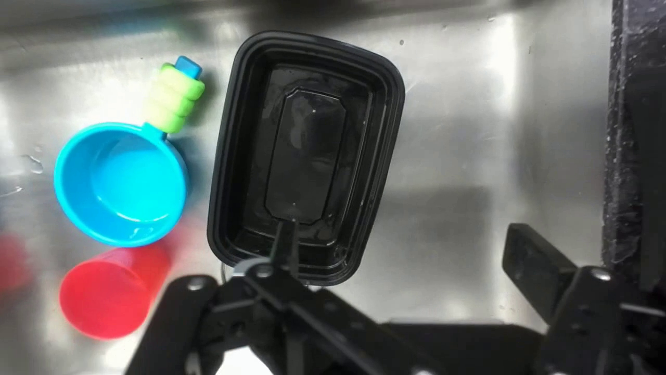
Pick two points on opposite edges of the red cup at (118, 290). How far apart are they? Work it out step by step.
Actual span ≈ 7.6 cm
Opposite edges: (102, 253), (135, 329)
Span in the image = √((135 - 102)² + (329 - 253)²) = 83 px
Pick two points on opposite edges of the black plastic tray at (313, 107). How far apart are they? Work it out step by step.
Actual span ≈ 15.7 cm
Opposite edges: (219, 138), (385, 176)
Span in the image = √((385 - 219)² + (176 - 138)²) = 170 px
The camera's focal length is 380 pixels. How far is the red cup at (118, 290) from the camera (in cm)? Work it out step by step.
Depth = focal length · actual span / span in the image = 380 · 7.6 / 83 = 34.8 cm
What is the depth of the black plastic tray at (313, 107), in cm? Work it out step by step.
Depth = focal length · actual span / span in the image = 380 · 15.7 / 170 = 35.1 cm
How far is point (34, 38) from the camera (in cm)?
32.1
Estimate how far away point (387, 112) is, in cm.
34.7
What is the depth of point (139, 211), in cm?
36.7
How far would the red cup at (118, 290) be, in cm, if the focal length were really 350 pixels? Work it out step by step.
Depth = focal length · actual span / span in the image = 350 · 7.6 / 83 = 32.0 cm
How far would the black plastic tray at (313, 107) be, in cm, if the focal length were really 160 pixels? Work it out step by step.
Depth = focal length · actual span / span in the image = 160 · 15.7 / 170 = 14.8 cm
